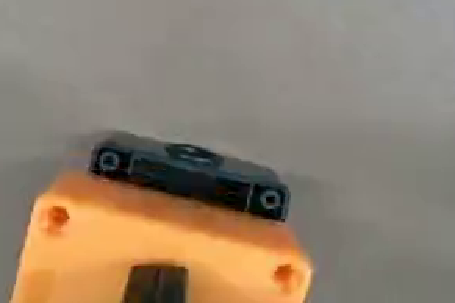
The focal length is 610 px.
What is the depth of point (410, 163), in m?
0.240
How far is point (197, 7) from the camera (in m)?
0.233
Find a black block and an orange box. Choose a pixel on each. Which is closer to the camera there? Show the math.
Black block: at (191, 175), depth ≈ 20.6 cm
Orange box: at (144, 228), depth ≈ 16.4 cm
Compare the depths: 16.4 < 20.6
Answer: orange box
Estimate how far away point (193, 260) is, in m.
0.164
